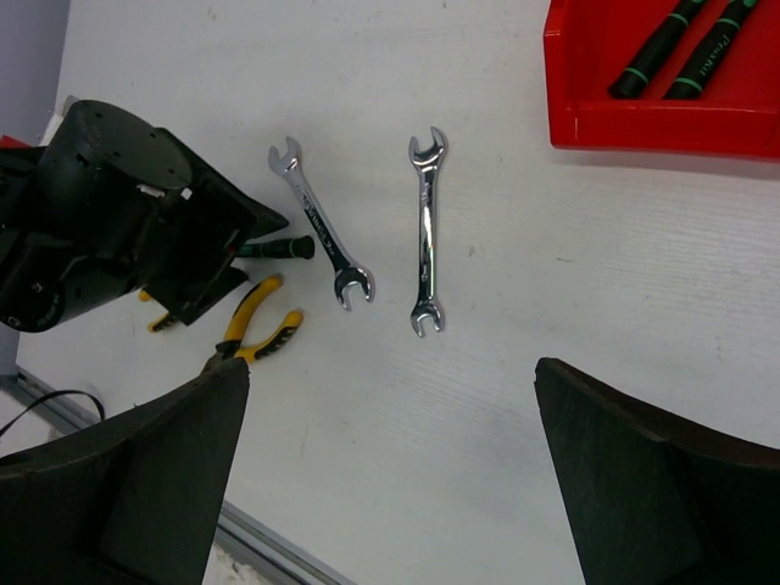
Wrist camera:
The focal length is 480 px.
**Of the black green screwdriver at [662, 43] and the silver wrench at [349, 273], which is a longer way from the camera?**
silver wrench

